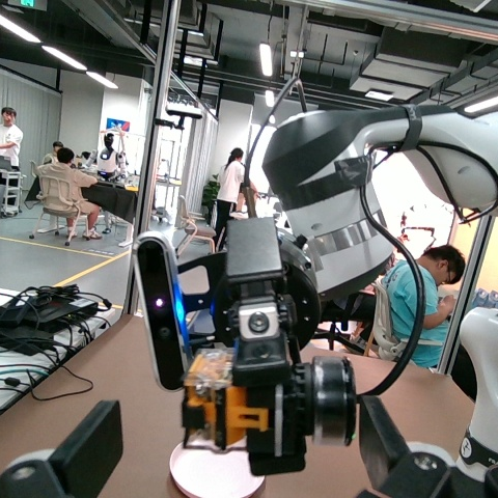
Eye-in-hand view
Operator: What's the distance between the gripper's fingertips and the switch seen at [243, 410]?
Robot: 6 mm
